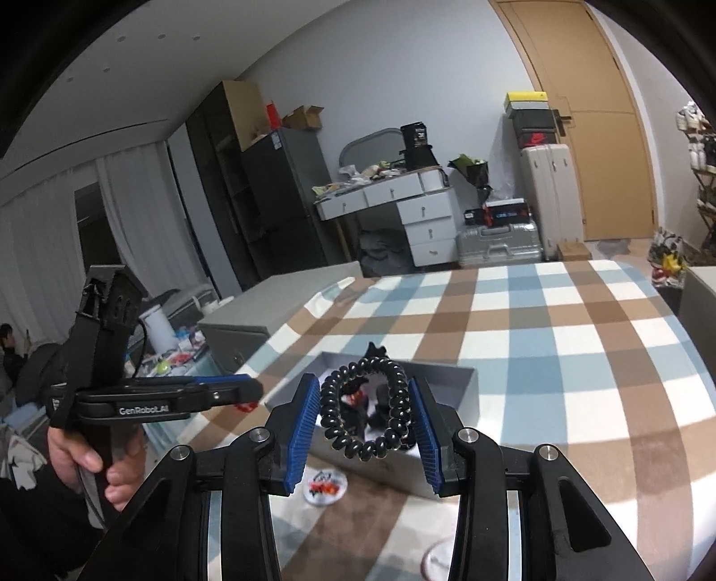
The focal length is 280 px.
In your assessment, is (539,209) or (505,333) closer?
(505,333)

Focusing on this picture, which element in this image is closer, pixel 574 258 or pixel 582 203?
pixel 574 258

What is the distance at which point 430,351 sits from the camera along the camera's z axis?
14.36 inches

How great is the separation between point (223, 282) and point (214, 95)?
6.928 ft

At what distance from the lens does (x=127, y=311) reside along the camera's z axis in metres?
0.162

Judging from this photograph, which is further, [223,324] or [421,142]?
[421,142]

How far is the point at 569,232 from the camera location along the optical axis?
4.066 ft

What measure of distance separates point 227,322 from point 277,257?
1.816 meters

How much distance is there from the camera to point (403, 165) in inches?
67.47

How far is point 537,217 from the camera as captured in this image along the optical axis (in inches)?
53.90

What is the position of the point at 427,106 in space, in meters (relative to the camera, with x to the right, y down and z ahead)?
(0.469, -1.549, 1.629)

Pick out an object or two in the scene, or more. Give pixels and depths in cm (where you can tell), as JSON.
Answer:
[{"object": "black spiral hair tie", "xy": [394, 380]}, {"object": "grey box", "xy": [461, 380], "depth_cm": 22.6}]

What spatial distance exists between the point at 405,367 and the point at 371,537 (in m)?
0.158

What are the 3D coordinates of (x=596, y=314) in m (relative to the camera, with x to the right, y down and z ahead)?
(0.330, 0.005, 0.290)

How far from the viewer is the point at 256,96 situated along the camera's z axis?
2.000 metres

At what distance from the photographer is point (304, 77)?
71.76 inches

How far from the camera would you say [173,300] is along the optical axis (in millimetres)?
1645

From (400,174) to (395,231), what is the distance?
21.18 inches
